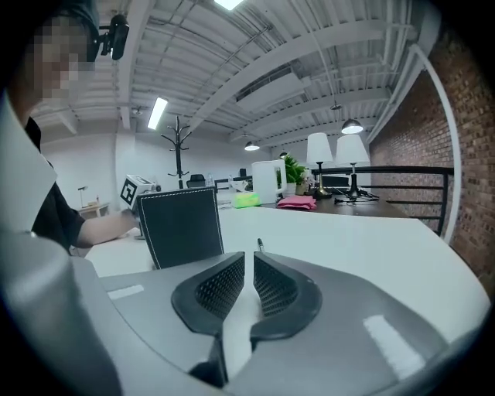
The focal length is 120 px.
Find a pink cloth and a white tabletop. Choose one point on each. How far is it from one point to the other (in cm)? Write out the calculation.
Pink cloth: at (296, 203), depth ≈ 47.1 cm
White tabletop: at (348, 240), depth ≈ 18.9 cm
Gap across the image ≈ 5.8 cm
Depth gap = 47.1 - 18.9 = 28.2 cm
Straight-line distance = √(gap across the image² + depth gap²) = √(5.8² + 28.2²) = 28.8 cm
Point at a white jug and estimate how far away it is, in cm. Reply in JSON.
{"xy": [267, 182], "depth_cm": 61.9}
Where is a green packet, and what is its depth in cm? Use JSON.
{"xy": [247, 200], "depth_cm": 54.9}
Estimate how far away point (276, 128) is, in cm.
415.1
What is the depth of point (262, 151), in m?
5.429
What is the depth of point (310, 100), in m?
2.492
